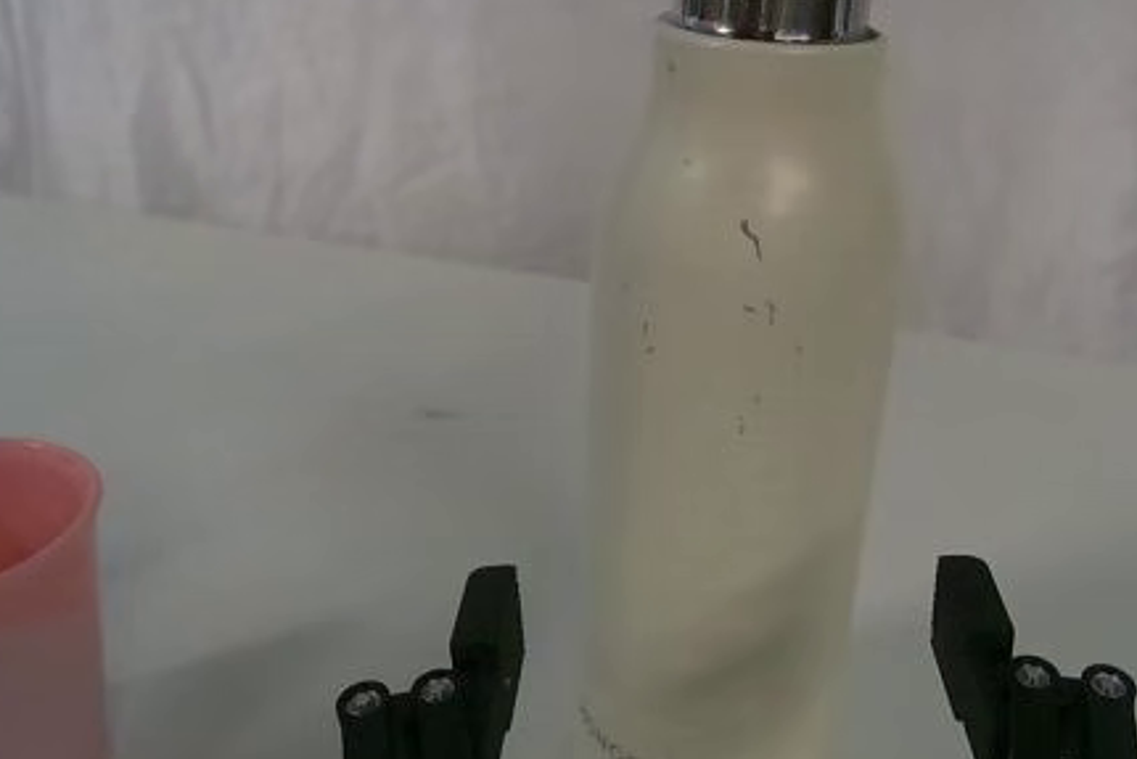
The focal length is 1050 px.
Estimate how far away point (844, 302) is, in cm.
19.6
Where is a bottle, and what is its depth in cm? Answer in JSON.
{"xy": [746, 247], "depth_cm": 19.2}
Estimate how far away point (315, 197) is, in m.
0.701
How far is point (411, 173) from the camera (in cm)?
68.0
